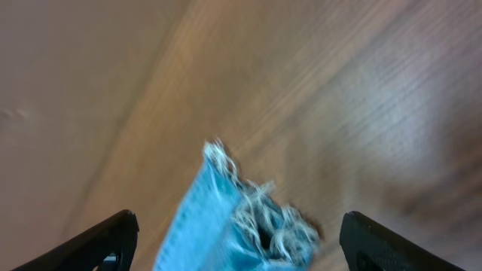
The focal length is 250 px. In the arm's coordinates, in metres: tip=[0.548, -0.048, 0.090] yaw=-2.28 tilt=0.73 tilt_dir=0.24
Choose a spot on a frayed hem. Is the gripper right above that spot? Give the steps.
Frayed hem: pixel (273, 226)
Going straight down, the gripper lands at: (320, 179)
Error right in the image: about -0.037 m
Error up in the image: about -0.043 m
Image right, in the arm's axes = (cos(yaw), sin(yaw)) = (cos(-2.28), sin(-2.28)) = (-0.651, -0.759)
Image up, in the arm's axes = (-sin(yaw), cos(yaw)) = (0.759, -0.651)
Move = error right * image right + error up * image up = -0.037 * (-0.651, -0.759) + (-0.043) * (0.759, -0.651) = (-0.009, 0.056) m
Goal = tip + move = (0.548, -0.048) + (-0.009, 0.056) = (0.539, 0.008) m
Distance to move = sqrt((-0.009)^2 + 0.056^2) = 0.057 m
Lined up (within 0.02 m)? 0.057 >= 0.02, so no
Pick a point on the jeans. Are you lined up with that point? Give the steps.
Jeans: pixel (235, 233)
Going straight down, the gripper lands at: (320, 179)
Error right in the image: about -0.075 m
Error up in the image: about -0.059 m
Image right, in the arm's axes = (cos(yaw), sin(yaw)) = (cos(-2.28), sin(-2.28)) = (-0.651, -0.759)
Image up, in the arm's axes = (-sin(yaw), cos(yaw)) = (0.759, -0.651)
Move = error right * image right + error up * image up = -0.075 * (-0.651, -0.759) + (-0.059) * (0.759, -0.651) = (0.004, 0.095) m
Goal = tip + move = (0.548, -0.048) + (0.004, 0.095) = (0.552, 0.047) m
Distance to move = sqrt(0.004^2 + 0.095^2) = 0.095 m
Lined up (within 0.02 m)? 0.095 >= 0.02, so no
